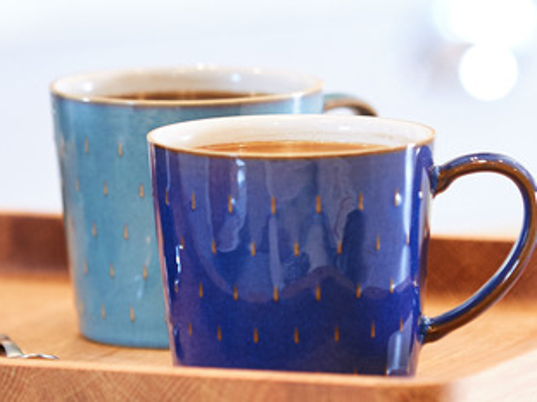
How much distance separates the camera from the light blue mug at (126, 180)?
42.6 inches
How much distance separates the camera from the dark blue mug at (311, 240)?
37.4 inches
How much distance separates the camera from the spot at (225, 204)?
37.7 inches
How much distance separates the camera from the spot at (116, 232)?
42.8 inches
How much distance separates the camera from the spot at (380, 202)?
37.6 inches
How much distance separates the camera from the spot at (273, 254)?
37.5 inches
